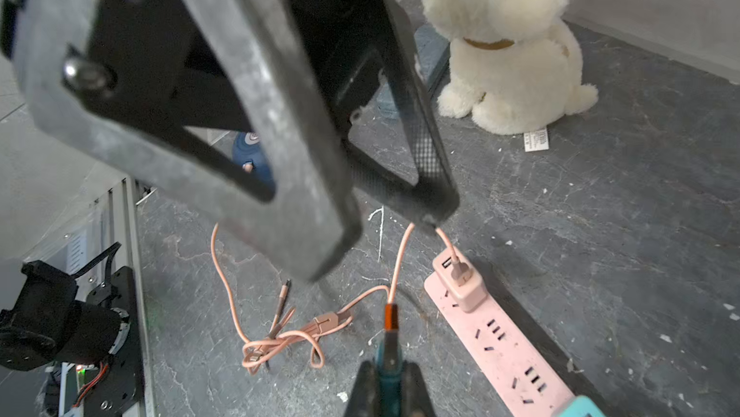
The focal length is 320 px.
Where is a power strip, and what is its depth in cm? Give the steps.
Location: (533, 391)
Endpoints: (494, 387), (540, 355)
Apparent span = sqrt((540 - 494)^2 + (387 - 355)^2) = 56 px
Physical span ≈ 4.3 cm
Distance = focal length * physical span / apparent span = 320 * 4.3 / 56 = 24.6 cm
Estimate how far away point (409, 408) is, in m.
0.073
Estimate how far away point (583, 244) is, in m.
0.312
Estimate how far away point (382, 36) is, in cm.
11.2
